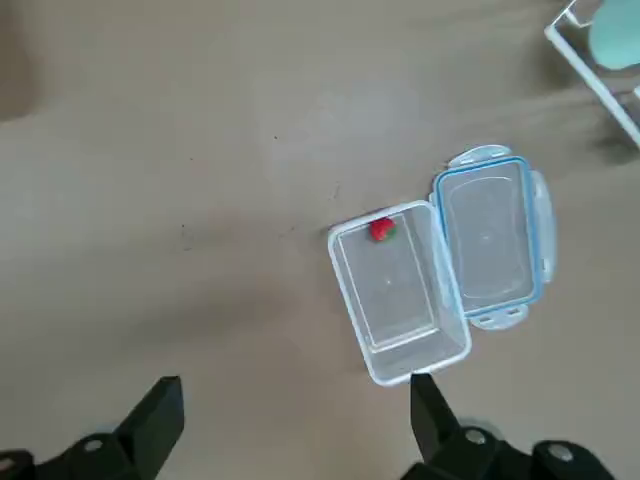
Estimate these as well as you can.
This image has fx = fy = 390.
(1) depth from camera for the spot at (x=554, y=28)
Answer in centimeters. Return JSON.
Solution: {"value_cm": 46.6}
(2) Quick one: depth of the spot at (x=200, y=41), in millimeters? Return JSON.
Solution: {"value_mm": 437}
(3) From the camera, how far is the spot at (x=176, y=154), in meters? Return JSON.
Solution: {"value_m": 0.456}
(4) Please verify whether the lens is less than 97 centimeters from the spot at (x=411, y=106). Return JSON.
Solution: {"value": true}
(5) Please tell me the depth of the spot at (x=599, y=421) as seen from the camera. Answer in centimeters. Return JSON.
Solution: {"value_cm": 57.8}
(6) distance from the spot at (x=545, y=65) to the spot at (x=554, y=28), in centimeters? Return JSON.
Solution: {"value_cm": 4.1}
